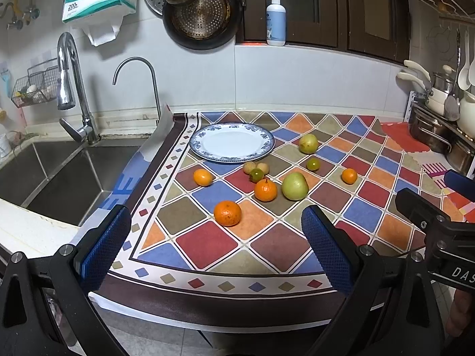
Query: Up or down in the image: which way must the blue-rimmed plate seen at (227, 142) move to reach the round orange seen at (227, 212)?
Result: down
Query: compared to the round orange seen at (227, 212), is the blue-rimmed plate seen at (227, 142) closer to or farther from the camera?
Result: farther
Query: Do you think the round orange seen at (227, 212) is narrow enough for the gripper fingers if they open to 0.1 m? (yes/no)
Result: yes
